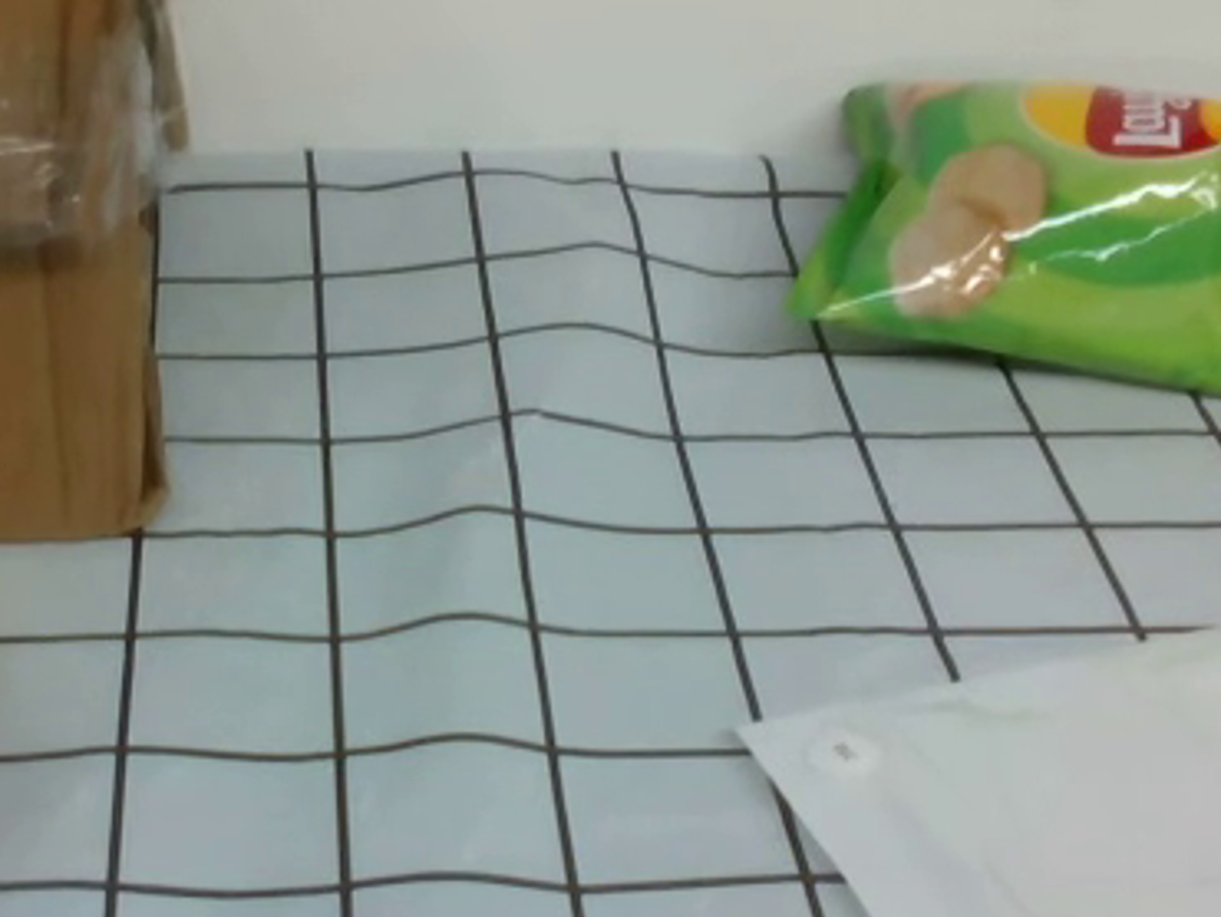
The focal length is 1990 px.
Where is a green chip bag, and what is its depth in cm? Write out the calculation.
Location: (1120, 232)
Endpoints: (1098, 374), (1105, 87)
Apparent size = sqrt((1105 - 1098)^2 + (374 - 87)^2) = 287 px
Physical size ≈ 7.8 cm
Depth = focal length * physical size / apparent size = 1990 * 7.8 / 287 = 54.1 cm
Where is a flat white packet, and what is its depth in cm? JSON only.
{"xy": [1140, 859], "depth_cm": 44.1}
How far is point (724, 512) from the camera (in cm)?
52.3
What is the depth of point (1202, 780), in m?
0.460
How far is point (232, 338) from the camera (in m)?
0.570
